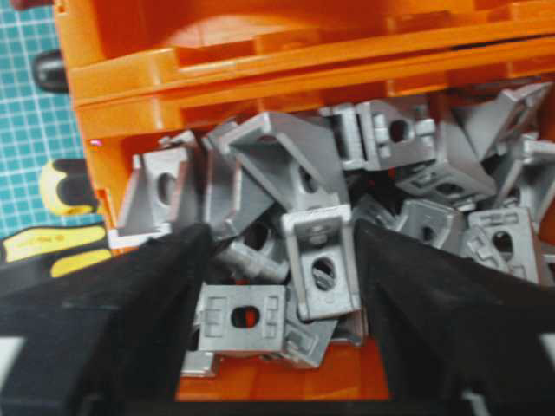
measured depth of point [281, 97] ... 15.3 cm
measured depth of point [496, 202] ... 19.4 cm
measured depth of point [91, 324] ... 8.2 cm
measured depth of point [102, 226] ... 25.5 cm
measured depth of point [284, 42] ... 14.9 cm
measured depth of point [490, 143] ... 18.1 cm
